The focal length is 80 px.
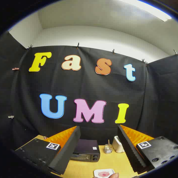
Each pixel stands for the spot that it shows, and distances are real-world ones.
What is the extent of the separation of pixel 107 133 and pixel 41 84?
1007 mm

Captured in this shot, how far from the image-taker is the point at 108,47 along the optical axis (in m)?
0.95

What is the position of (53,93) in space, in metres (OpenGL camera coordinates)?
(-0.388, -0.060, -0.797)

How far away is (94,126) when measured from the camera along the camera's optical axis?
796mm

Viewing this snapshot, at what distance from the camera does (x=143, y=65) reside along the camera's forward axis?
3.061 ft

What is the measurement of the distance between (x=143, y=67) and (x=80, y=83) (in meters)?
0.94

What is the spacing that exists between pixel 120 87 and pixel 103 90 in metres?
0.21

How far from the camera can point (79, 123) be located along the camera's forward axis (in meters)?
0.79

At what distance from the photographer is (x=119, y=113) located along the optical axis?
83.0 cm

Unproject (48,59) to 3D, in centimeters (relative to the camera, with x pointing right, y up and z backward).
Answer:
(-51.0, 40.4, -81.7)

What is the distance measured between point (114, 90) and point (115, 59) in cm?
45.6

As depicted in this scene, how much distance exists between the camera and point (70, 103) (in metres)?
0.80

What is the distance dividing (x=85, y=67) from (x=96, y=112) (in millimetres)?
571

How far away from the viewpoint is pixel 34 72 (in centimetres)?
79.2

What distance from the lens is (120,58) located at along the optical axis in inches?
35.56

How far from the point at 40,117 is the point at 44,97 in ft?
0.95

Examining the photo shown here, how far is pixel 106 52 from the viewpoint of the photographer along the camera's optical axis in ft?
2.93

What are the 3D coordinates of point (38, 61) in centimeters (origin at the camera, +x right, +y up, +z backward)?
(-65.2, 39.1, -80.2)
